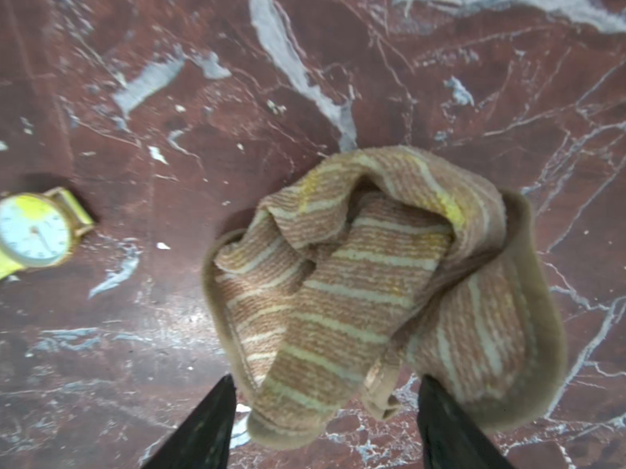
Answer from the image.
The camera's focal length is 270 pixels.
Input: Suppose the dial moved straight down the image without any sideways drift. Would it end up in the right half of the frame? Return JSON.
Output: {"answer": "no"}
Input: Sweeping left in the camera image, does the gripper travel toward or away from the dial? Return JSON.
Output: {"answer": "toward"}
